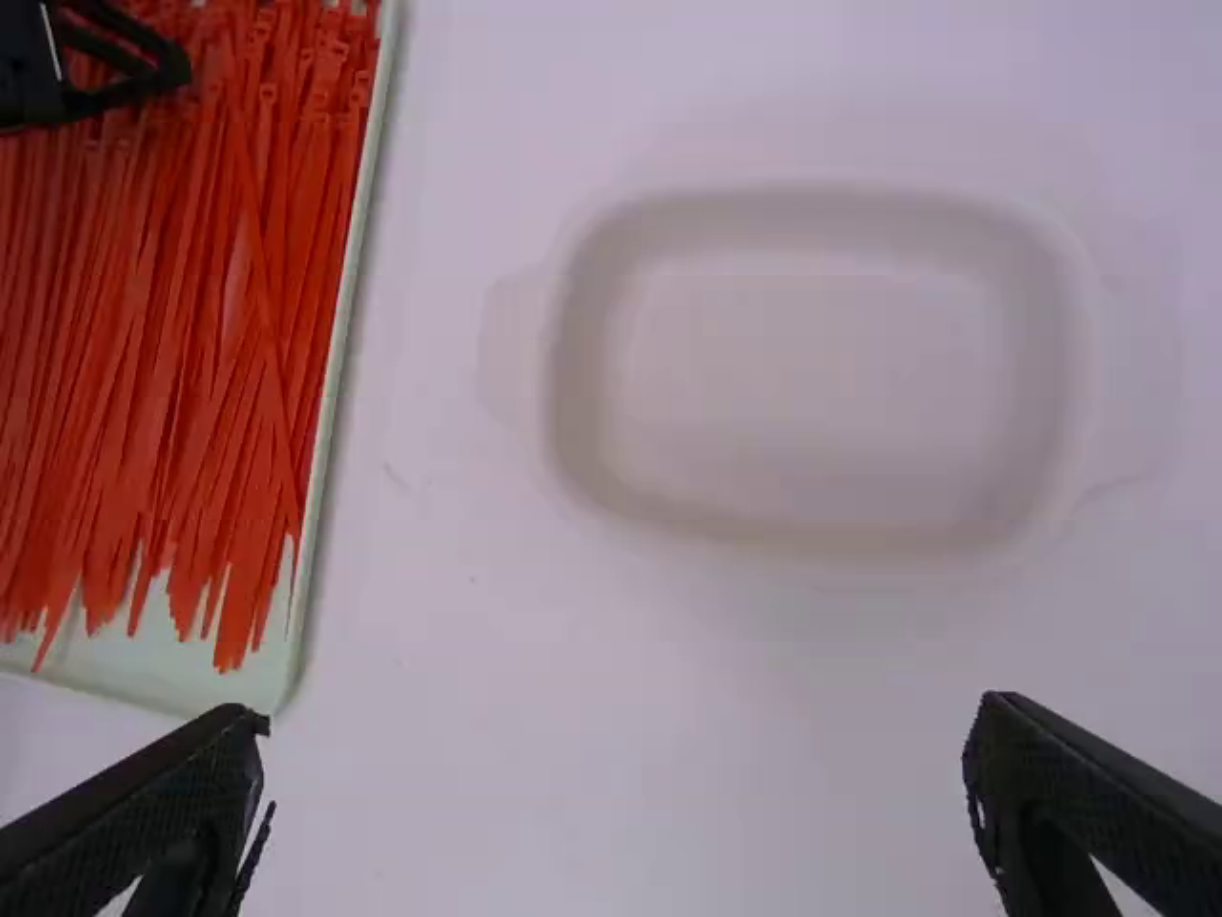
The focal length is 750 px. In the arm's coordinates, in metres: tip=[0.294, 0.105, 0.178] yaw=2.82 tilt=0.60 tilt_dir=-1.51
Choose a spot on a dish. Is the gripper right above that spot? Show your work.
Dish: at (821, 213)
Going straight down, the gripper lands at: (752, 604)
Offset right in the picture ≈ 0.032 m
Offset up in the picture ≈ 0.150 m
Picture right, in the arm's axes = (cos(yaw), sin(yaw)) = (cos(2.82), sin(2.82)) = (-0.949, 0.316)
Picture up, in the arm's axes = (-sin(yaw), cos(yaw)) = (-0.316, -0.949)
Move = offset right · picture right + offset up · picture up = 0.032 · (-0.949, 0.316) + 0.150 · (-0.316, -0.949) = (-0.078, -0.132) m
Target = tip + move = (0.294, 0.105) + (-0.078, -0.132) = (0.216, -0.027) m
Distance to move = √((-0.078)² + (-0.132)²) = 0.153 m
Lined up (within 0.02 m)? 0.153 ≥ 0.02, so no
